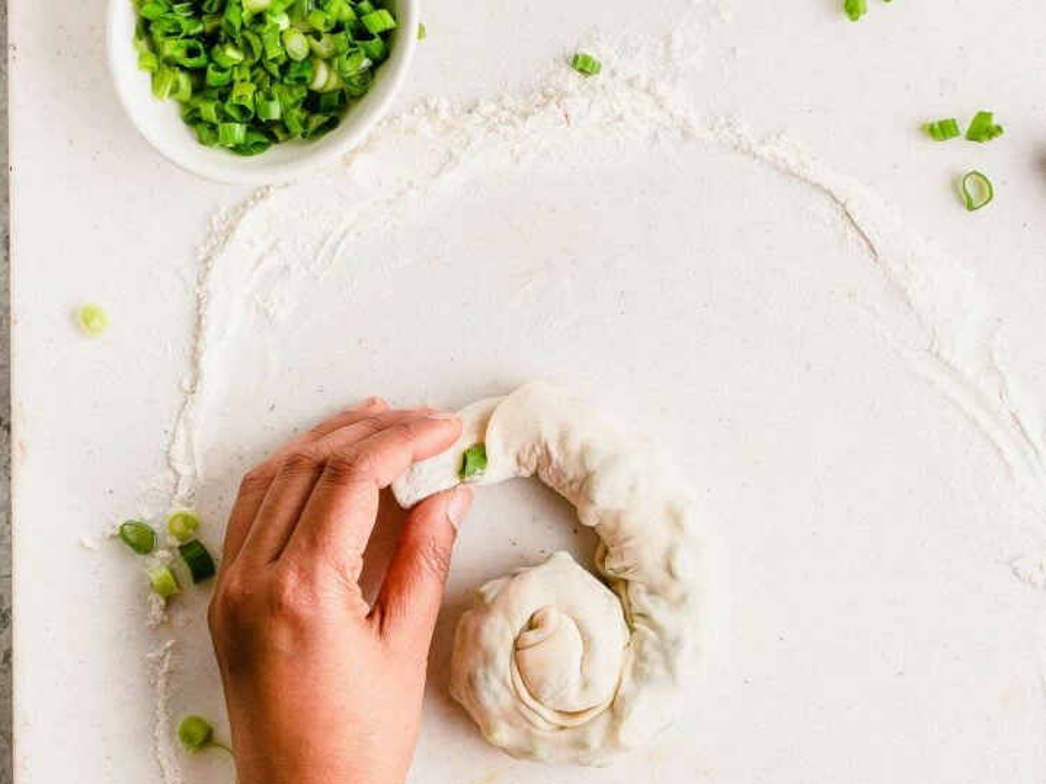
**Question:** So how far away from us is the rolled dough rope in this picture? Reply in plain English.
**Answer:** The camera is 76.8 cm from the rolled dough rope.

